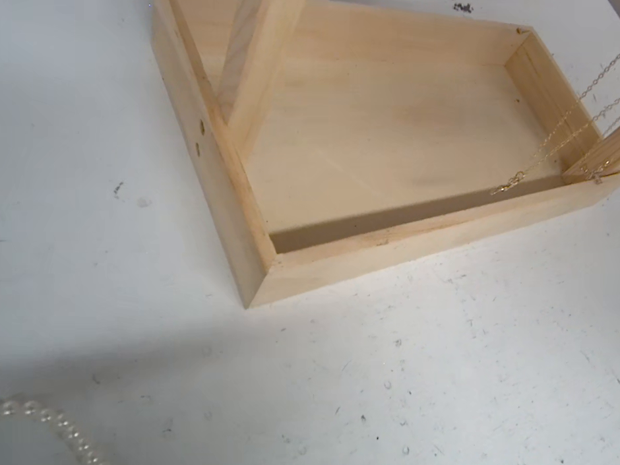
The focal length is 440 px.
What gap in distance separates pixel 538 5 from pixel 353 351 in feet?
1.538

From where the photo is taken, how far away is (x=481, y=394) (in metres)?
0.223

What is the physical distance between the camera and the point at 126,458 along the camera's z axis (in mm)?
168

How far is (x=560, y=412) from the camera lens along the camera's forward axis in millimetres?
233

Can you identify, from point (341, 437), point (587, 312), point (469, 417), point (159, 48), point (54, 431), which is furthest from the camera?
point (587, 312)

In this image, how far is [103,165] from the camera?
0.221m

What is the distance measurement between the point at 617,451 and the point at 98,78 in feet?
1.122

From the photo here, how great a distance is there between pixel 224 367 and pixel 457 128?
23.0cm

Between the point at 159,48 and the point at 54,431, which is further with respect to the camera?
the point at 159,48

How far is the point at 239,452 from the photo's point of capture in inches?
7.02

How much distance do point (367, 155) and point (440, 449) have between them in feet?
0.533

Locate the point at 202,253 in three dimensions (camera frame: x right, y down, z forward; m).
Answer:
(-0.046, 0.010, 0.215)

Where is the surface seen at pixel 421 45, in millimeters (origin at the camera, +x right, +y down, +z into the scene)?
(87, -131, 333)

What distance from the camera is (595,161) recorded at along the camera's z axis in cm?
31.1

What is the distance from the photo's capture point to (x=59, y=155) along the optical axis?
21.7 cm

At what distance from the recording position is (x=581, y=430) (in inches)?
9.10

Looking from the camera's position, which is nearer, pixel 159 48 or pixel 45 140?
pixel 45 140
